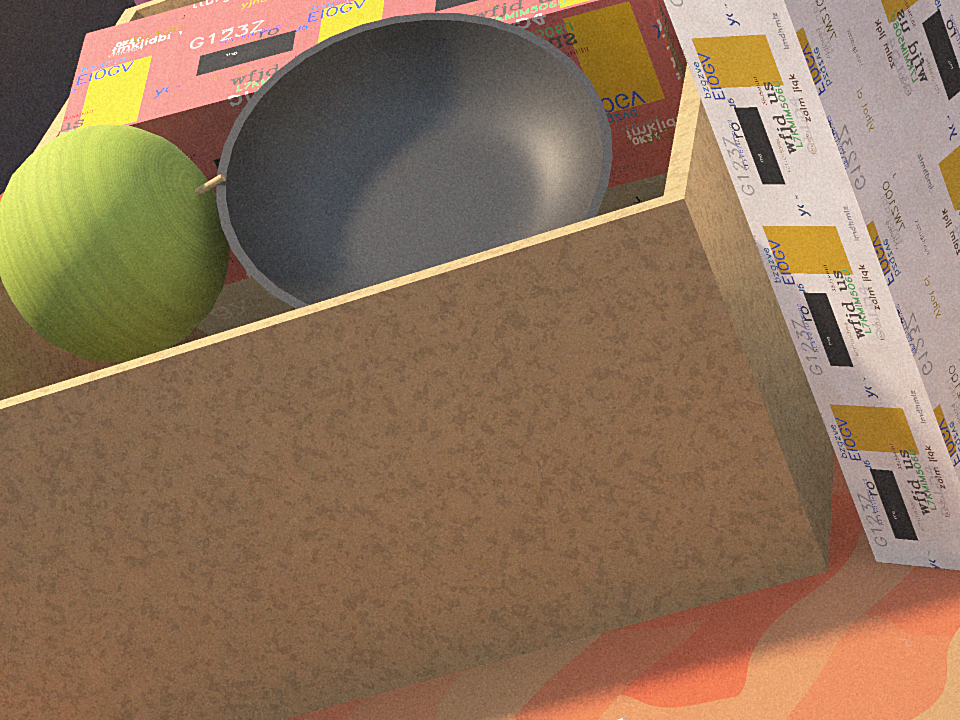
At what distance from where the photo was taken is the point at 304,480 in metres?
0.908

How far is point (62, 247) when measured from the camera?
3.183ft

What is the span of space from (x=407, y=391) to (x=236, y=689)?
11.4cm

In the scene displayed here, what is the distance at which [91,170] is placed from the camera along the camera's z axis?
0.975 metres

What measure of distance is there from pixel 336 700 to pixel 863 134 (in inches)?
9.53

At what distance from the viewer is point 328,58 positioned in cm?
101.6

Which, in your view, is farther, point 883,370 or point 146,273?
point 146,273

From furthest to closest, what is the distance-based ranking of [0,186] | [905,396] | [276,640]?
[0,186]
[276,640]
[905,396]

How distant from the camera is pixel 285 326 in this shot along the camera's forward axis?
887 mm

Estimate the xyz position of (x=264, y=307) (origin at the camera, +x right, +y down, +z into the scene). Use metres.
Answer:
(-0.077, -0.019, 1.150)

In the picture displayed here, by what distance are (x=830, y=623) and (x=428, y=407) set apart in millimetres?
126

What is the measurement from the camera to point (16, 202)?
983 mm

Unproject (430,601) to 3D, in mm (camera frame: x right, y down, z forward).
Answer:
(-14, 69, 921)

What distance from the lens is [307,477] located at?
0.908 m

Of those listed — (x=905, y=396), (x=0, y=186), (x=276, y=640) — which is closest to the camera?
(x=905, y=396)

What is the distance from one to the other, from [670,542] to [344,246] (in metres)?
0.158

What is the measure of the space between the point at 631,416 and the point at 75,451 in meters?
0.160

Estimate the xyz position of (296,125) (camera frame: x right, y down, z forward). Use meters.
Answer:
(-0.058, -0.074, 1.013)

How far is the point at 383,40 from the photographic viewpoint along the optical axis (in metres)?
1.018

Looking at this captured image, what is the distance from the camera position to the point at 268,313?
1.155 m

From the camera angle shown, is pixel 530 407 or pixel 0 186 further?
pixel 0 186

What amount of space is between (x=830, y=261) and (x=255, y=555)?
0.195 meters

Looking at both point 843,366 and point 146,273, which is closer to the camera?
point 843,366
